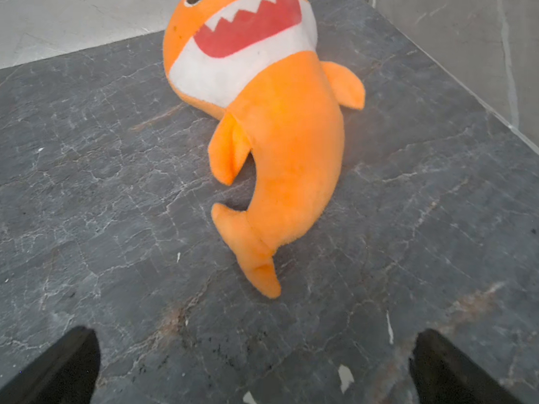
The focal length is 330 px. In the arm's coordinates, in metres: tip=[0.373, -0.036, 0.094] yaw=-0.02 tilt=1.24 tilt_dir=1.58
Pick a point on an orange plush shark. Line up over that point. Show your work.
Orange plush shark: at (278, 106)
Spot straight below the gripper: (269, 401)
Error right in the picture ≈ 0.014 m
Error up in the picture ≈ 0.132 m
Picture right, in the arm's axes = (cos(yaw), sin(yaw)) = (cos(-0.02), sin(-0.02)) = (1.000, -0.020)
Picture up, in the arm's axes = (-sin(yaw), cos(yaw)) = (0.020, 1.000)
Move = error right · picture right + error up · picture up = 0.014 · (1.000, -0.020) + 0.132 · (0.020, 1.000) = (0.017, 0.132) m
Target = tip + move = (0.373, -0.036) + (0.017, 0.132) = (0.390, 0.096) m
Distance to move = √(0.017² + 0.132²) = 0.133 m
Already lined up (within 0.02 m)? 0.133 ≥ 0.02, so no
